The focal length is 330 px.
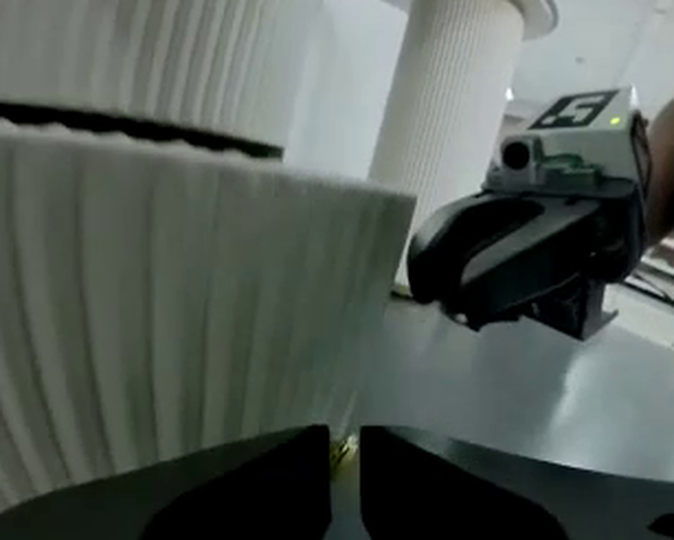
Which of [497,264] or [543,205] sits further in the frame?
[543,205]

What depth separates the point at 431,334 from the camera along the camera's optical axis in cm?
57.1

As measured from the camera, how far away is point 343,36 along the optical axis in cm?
87.2

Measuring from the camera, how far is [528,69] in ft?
14.151

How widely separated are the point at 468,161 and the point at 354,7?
64.6cm

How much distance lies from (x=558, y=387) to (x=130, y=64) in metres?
0.622

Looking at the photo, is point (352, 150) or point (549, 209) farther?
point (352, 150)

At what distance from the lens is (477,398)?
15.71 inches

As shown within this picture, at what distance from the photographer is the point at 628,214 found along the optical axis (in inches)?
5.69

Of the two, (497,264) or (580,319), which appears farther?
(580,319)

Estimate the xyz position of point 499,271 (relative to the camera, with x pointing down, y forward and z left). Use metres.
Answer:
(0.000, 0.130, -0.067)

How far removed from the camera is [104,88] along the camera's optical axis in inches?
5.14

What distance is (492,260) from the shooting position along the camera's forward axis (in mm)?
133

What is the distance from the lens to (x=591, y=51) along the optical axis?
3091 mm

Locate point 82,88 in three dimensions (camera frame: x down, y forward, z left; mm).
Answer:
(-87, 124, 122)

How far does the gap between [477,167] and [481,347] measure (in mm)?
407

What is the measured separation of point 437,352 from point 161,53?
1.660 ft
